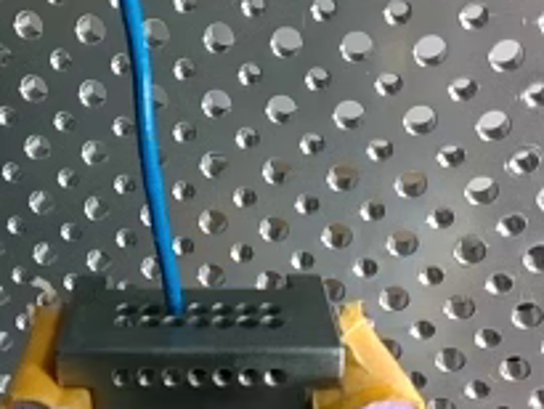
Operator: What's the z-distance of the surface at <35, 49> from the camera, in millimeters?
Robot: about 245mm
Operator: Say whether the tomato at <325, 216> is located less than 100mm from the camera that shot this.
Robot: There isn't a tomato in this view.
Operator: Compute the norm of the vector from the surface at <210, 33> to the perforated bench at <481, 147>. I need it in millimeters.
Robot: about 86mm
